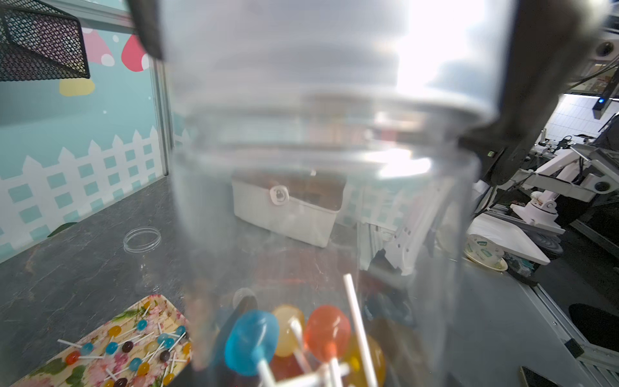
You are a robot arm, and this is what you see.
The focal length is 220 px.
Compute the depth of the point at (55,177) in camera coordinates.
50.5 centimeters.
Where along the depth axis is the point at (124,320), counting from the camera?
37.1 centimeters.
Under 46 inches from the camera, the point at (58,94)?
Yep.
